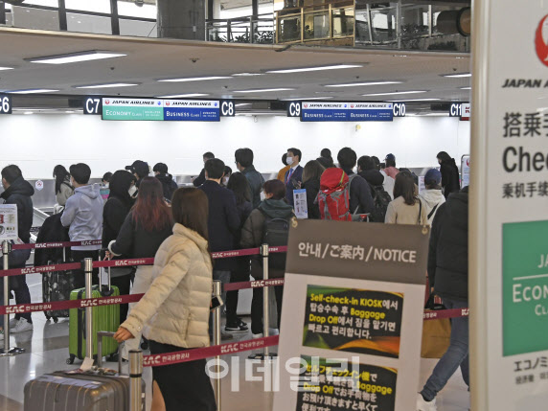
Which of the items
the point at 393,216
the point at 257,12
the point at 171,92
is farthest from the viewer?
the point at 171,92

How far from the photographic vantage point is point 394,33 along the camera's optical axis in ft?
37.9

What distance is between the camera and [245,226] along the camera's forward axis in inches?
338

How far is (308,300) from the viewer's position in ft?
10.8

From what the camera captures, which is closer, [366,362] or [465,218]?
[366,362]

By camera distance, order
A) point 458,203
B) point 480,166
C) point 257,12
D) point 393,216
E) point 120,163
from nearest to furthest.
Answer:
point 480,166 → point 458,203 → point 393,216 → point 257,12 → point 120,163

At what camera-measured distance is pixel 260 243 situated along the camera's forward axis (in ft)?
28.3

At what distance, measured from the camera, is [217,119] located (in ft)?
67.1

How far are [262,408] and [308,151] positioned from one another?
2193 centimetres

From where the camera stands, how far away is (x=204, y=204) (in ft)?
17.2

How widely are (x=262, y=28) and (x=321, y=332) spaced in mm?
8119

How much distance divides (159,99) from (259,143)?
787 cm

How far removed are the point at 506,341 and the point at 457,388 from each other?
501 cm

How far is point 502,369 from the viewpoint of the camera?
2.12 meters

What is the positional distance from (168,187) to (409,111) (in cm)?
1495

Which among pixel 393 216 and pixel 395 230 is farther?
pixel 393 216

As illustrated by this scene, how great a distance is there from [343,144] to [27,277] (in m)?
16.2

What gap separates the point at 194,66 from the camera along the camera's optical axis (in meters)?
12.7

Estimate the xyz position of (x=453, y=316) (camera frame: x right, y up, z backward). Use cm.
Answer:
(122, -76, -548)

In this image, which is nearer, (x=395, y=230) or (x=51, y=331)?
(x=395, y=230)

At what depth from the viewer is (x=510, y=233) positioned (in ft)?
6.88

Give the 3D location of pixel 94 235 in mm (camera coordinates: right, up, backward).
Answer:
(-2125, -351, -9583)

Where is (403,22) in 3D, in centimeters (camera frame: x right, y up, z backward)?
(192, 270, -1192)
